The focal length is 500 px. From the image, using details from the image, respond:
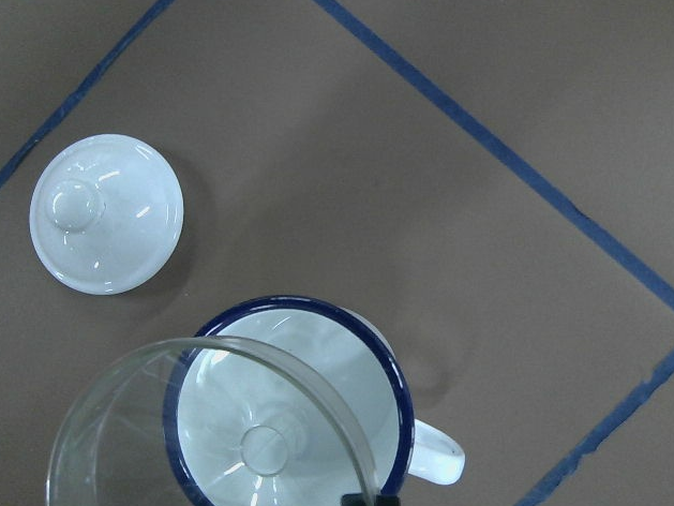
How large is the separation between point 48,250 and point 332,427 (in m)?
0.236

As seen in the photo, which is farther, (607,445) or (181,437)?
(607,445)

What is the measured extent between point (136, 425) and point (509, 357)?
20.7cm

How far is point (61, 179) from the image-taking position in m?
0.323

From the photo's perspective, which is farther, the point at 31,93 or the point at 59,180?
the point at 31,93

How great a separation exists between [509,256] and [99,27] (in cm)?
32.2

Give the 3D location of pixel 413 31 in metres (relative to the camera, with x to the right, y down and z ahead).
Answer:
(0.049, -0.142, 0.322)

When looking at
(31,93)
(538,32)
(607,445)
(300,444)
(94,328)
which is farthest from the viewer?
(31,93)

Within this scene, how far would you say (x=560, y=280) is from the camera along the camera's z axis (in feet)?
0.972

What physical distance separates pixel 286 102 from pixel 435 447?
22.7cm

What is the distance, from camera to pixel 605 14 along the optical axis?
306mm

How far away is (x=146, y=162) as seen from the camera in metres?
0.324

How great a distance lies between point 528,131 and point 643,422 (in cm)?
18.3

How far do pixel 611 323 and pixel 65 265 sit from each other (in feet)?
1.112

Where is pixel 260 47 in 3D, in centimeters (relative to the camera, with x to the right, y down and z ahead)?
(-5.1, -13.7, 33.5)

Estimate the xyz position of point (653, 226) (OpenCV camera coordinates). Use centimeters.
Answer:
(18.5, -1.5, 29.2)

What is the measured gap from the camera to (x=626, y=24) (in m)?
0.304

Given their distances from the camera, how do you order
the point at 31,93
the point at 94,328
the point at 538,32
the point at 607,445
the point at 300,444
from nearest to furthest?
the point at 300,444 < the point at 607,445 < the point at 538,32 < the point at 94,328 < the point at 31,93

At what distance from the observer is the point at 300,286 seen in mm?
317

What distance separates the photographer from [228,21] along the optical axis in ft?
1.115

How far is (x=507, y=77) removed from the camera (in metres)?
0.311

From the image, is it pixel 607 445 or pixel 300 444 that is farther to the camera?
pixel 607 445

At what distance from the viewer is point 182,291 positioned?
1.076ft
